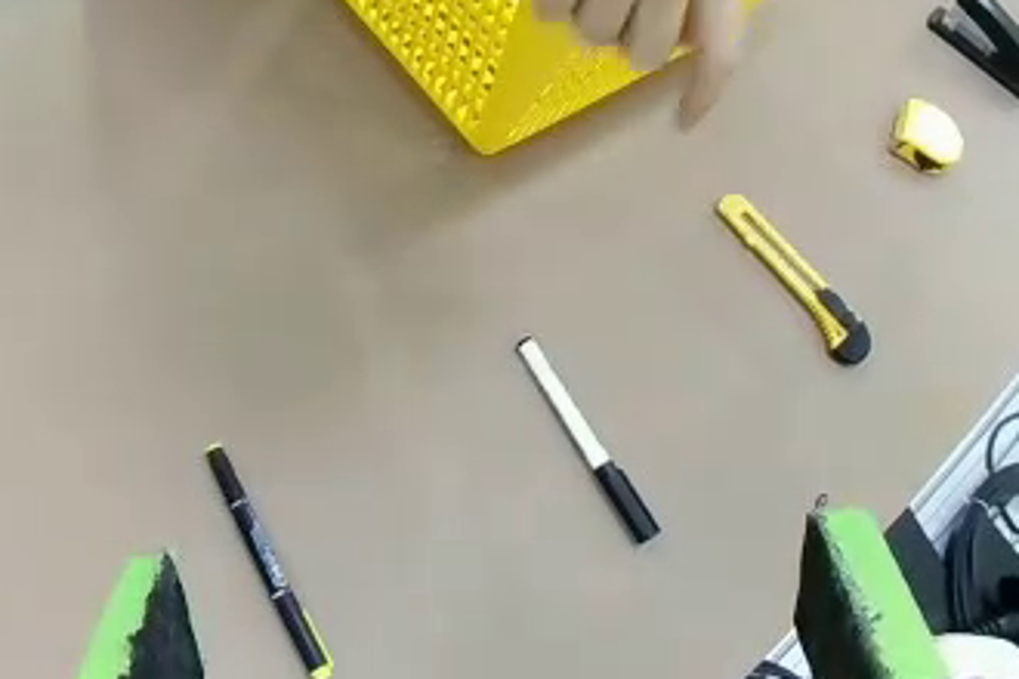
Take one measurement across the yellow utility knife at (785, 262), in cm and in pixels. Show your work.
Actual size: about 14.4 cm
Endpoints: (731, 194), (861, 359)
Apparent size = sqrt((861 - 731)^2 + (359 - 194)^2) = 210 px
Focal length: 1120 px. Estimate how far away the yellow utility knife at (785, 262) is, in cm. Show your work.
Depth = focal length * actual size / apparent size = 1120 * 14.4 / 210 = 76.8 cm
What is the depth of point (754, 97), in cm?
82.6
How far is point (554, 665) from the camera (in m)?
0.553
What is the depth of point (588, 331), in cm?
67.3
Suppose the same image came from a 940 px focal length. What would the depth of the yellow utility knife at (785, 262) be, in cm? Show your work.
Depth = focal length * actual size / apparent size = 940 * 14.4 / 210 = 64.5 cm
